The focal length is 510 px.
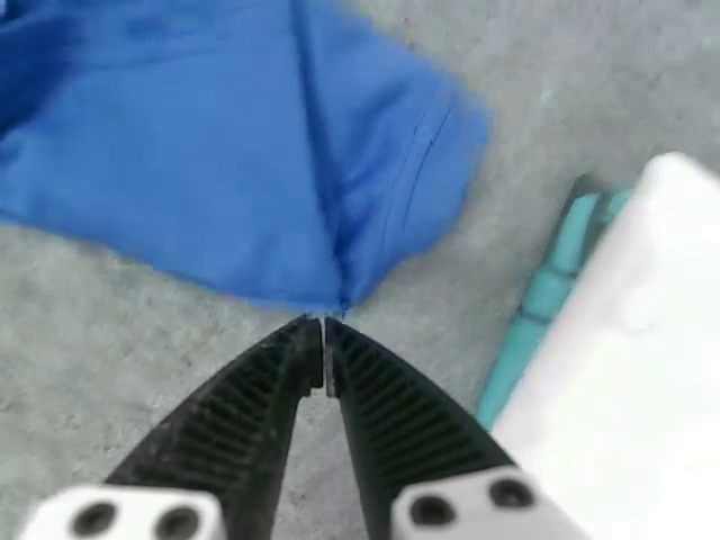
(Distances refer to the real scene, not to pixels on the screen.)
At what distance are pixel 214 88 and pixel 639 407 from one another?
0.175 metres

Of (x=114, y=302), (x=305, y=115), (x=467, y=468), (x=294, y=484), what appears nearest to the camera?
(x=467, y=468)

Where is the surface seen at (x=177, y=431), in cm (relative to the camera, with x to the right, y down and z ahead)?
(-3.1, 3.0, 9.1)

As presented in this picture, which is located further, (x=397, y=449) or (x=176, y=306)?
(x=176, y=306)

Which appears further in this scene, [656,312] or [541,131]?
[541,131]

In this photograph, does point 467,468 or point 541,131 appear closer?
point 467,468

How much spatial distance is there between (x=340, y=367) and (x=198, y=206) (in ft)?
0.273

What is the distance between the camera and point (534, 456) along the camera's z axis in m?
0.169

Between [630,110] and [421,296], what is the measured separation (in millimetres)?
114

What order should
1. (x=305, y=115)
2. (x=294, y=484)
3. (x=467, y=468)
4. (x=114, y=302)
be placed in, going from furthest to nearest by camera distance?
(x=294, y=484), (x=114, y=302), (x=305, y=115), (x=467, y=468)

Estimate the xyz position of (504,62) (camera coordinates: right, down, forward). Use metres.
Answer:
(0.057, -0.077, 0.196)

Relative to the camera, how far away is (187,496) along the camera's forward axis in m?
0.076

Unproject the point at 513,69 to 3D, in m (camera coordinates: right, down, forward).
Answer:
(0.061, -0.075, 0.197)

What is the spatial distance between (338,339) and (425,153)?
74mm

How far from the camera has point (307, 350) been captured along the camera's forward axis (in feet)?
0.400

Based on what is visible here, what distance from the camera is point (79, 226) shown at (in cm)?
17.3

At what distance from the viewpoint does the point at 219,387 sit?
0.103m

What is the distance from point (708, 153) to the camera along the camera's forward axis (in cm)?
21.9

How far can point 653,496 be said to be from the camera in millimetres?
176

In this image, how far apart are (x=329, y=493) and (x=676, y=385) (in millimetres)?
140

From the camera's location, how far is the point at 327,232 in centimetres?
16.7

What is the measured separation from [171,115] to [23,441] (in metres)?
0.134

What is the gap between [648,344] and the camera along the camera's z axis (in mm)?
172
